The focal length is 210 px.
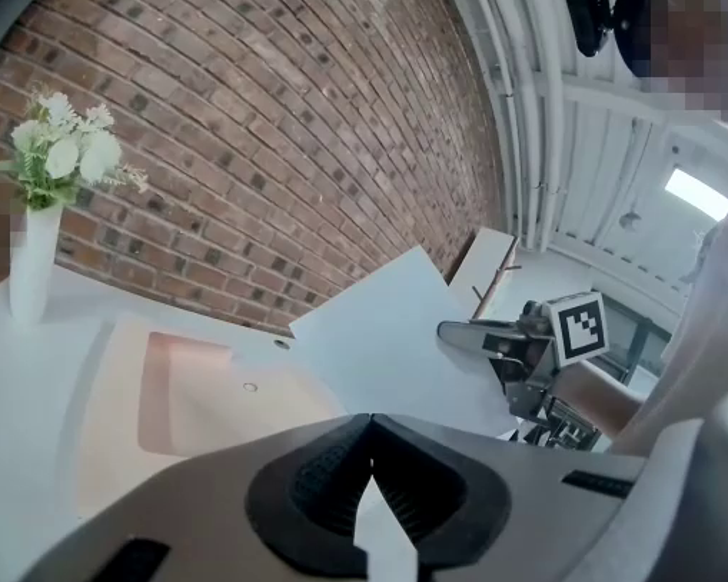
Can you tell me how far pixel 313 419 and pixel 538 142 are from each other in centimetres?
200.2

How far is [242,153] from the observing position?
1.566ft

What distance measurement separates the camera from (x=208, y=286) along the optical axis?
1.792 ft

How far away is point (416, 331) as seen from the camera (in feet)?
0.881

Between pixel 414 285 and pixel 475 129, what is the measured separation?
4.791 ft

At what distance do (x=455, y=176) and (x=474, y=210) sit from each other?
442 millimetres

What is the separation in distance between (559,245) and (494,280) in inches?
88.04

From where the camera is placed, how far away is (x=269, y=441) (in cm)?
6.9

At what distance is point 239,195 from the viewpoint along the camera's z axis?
51.8 cm

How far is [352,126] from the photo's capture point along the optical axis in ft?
2.095

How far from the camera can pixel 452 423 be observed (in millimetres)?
233

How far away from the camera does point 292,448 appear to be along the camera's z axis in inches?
2.52

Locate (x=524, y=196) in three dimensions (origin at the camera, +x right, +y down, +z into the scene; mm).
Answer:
(1530, -941, 1719)

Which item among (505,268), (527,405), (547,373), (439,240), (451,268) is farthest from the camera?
(451,268)

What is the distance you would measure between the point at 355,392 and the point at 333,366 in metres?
0.044

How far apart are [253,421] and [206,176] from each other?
0.566m

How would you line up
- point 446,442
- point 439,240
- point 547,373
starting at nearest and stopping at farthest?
point 446,442, point 547,373, point 439,240

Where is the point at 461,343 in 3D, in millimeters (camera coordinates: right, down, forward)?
(116, 62, 238)

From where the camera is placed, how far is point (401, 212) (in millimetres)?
961

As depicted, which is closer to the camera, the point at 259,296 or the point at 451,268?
the point at 259,296

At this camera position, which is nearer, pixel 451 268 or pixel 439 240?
pixel 439 240

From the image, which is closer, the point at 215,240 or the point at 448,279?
the point at 215,240

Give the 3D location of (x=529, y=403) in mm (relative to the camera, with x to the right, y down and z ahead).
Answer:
(201, 134, 200)
